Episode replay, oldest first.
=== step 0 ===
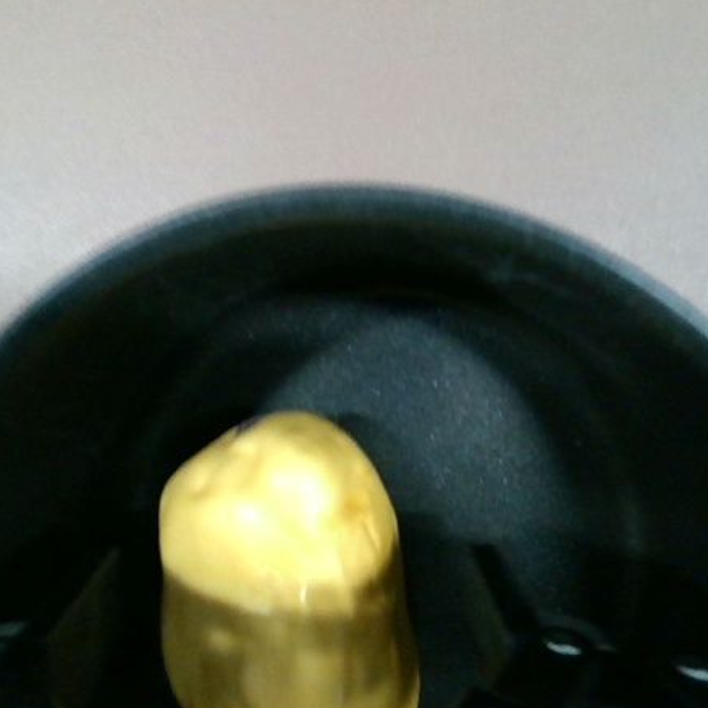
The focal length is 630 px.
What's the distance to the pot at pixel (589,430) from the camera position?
6.7 in
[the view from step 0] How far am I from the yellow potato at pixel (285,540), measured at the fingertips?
1.4 in
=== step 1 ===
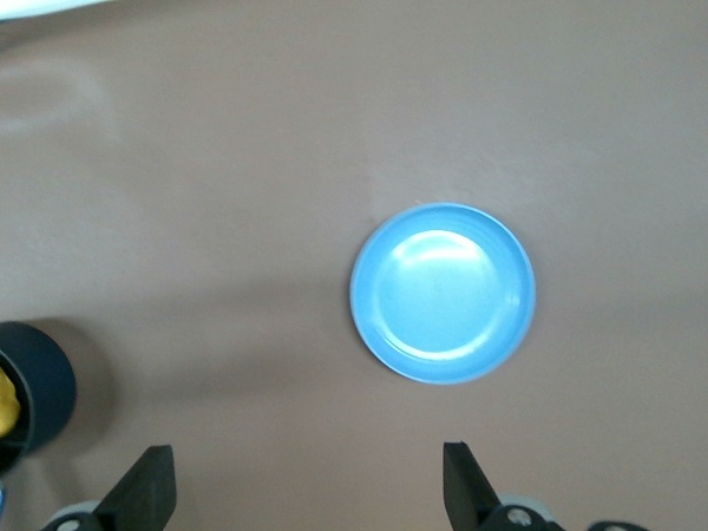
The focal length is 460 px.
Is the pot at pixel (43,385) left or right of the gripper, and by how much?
Left by 11.9 in
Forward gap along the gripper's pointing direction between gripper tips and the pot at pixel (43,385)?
12.4 in
